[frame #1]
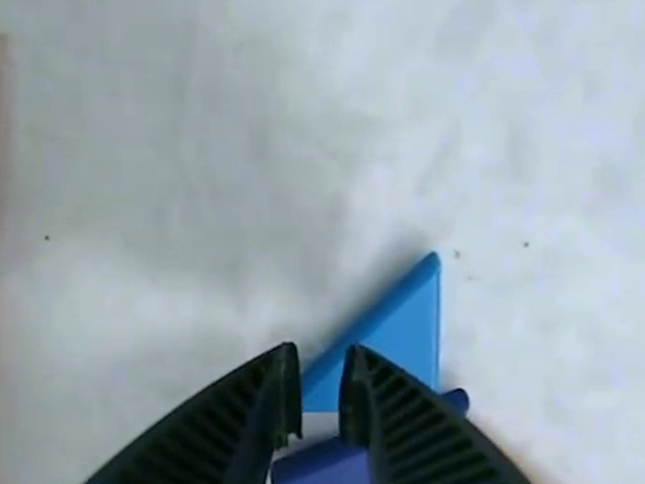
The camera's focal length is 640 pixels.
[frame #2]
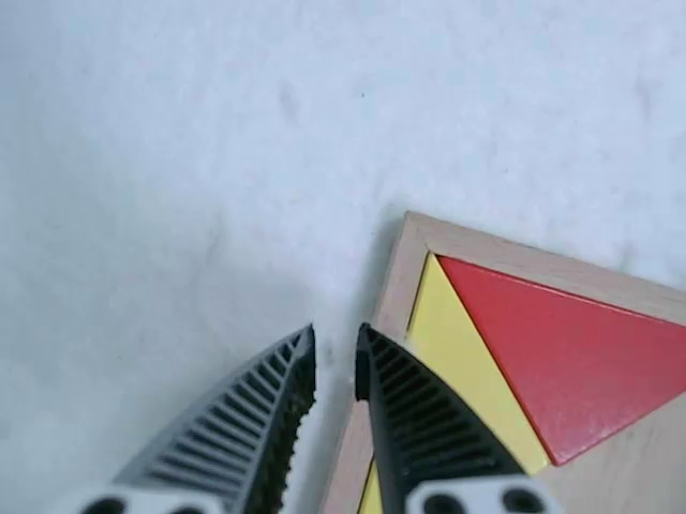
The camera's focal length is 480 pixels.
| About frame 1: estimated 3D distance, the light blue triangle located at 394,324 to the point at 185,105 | 5.8 cm |
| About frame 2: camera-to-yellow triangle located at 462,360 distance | 13.6 cm |
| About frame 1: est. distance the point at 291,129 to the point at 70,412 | 8.3 cm |
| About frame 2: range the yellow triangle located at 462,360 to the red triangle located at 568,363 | 3.0 cm |
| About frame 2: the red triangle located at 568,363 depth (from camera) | 13.7 cm |
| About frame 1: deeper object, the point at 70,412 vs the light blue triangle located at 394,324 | the point at 70,412 |
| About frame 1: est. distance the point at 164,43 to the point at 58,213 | 4.1 cm |
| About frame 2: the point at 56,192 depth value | 14.3 cm |
